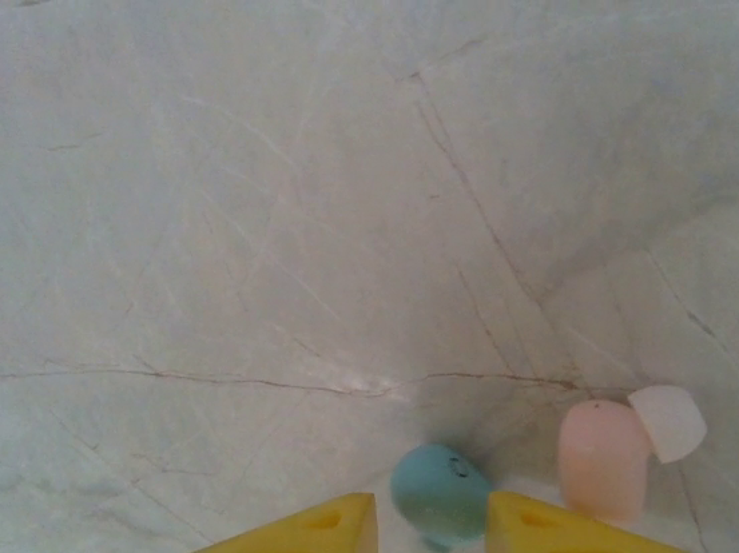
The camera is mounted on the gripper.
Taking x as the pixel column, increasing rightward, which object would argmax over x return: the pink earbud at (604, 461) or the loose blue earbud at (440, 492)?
the pink earbud
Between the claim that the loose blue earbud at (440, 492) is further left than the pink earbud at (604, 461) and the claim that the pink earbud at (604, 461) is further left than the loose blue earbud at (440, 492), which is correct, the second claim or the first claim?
the first claim
